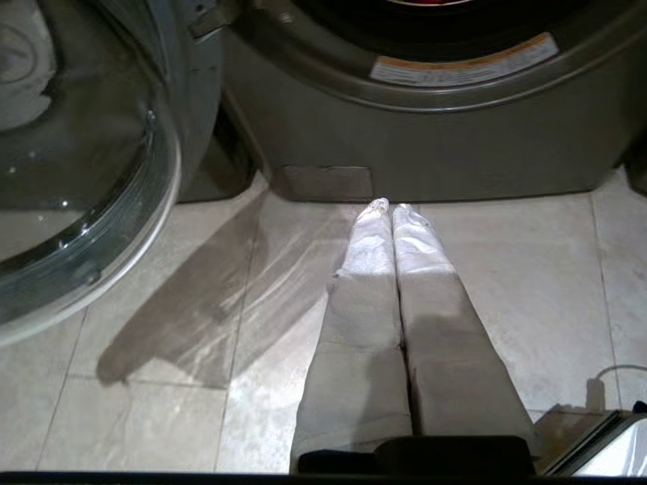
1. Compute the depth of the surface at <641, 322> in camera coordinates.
70.6cm
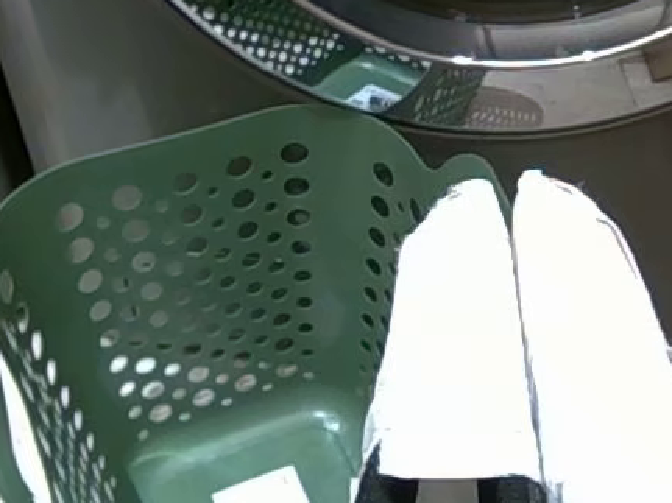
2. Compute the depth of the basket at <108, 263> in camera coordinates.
69.9cm
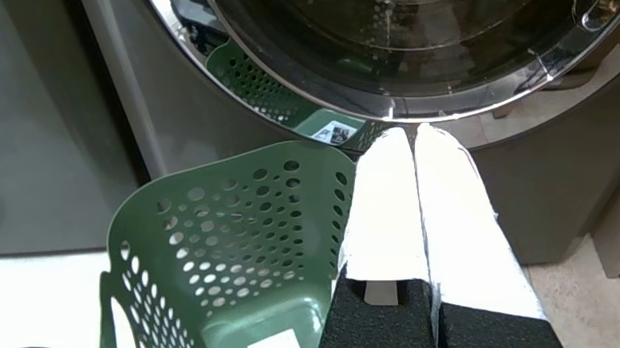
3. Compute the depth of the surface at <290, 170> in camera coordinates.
64.2cm
